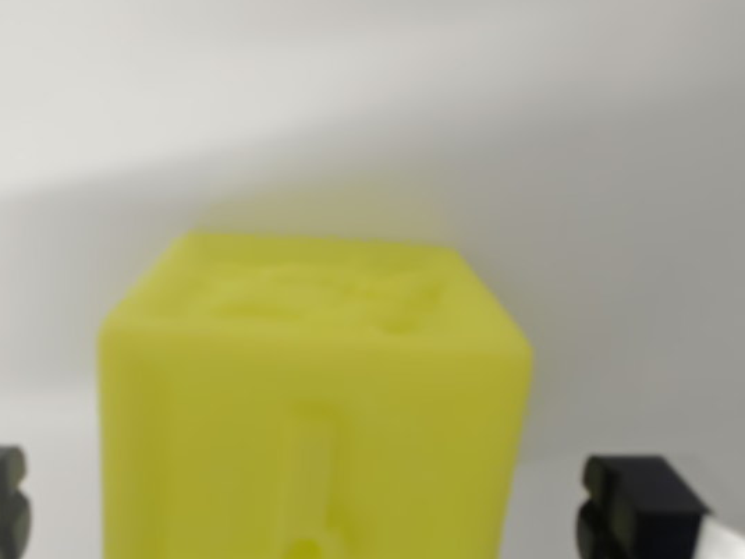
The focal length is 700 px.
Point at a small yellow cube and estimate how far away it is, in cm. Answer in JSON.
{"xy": [314, 399], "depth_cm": 8.9}
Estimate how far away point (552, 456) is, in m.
0.150
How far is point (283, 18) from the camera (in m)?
0.126
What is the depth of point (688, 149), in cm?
13.2
